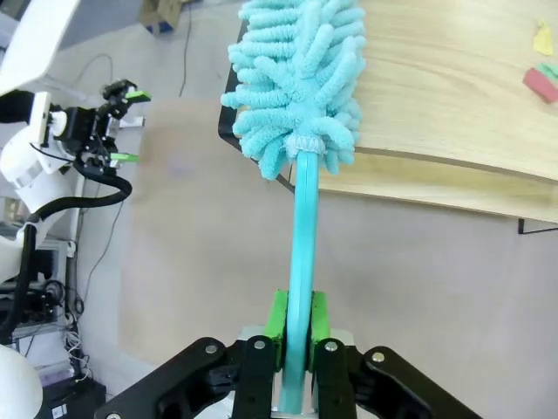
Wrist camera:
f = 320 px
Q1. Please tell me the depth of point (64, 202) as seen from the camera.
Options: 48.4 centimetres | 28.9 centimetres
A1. 48.4 centimetres

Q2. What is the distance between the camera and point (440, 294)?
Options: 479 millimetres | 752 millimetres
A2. 479 millimetres

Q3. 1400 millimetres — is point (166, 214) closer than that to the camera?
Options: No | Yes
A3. Yes

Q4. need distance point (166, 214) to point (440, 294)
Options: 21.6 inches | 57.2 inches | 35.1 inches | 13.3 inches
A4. 21.6 inches

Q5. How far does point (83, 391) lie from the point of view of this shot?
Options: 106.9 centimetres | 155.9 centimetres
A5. 155.9 centimetres

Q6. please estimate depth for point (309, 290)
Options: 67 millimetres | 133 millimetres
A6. 133 millimetres

